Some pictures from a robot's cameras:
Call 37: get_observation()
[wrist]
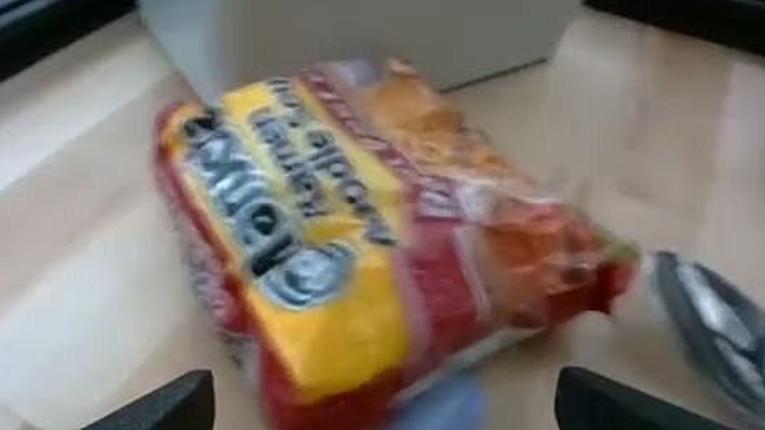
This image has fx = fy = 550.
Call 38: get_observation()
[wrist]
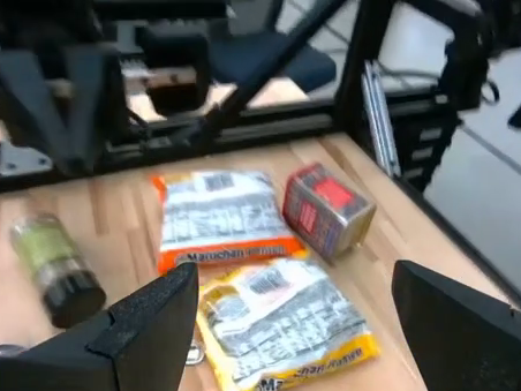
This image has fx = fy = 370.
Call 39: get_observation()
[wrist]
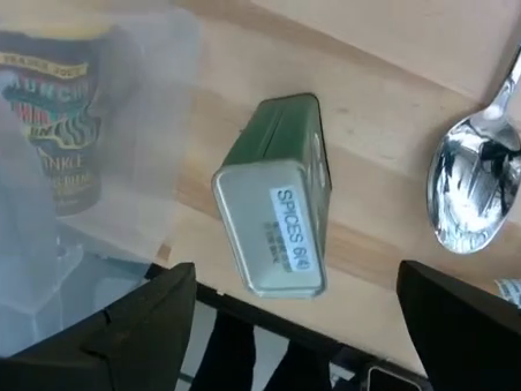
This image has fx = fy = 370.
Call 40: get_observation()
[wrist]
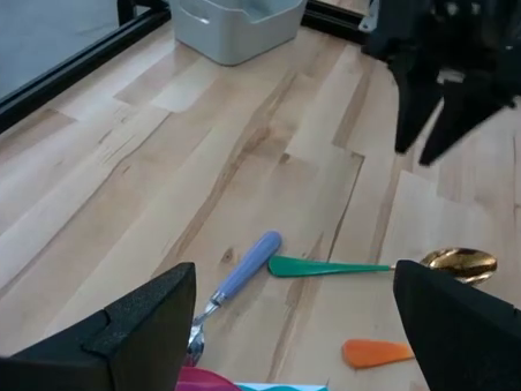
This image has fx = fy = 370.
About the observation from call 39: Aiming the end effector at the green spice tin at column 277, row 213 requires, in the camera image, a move up.
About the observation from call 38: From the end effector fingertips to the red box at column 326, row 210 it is 249 mm.
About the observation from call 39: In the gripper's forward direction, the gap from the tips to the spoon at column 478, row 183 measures 62 mm.
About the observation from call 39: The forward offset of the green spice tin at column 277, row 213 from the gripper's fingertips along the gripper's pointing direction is 25 mm.
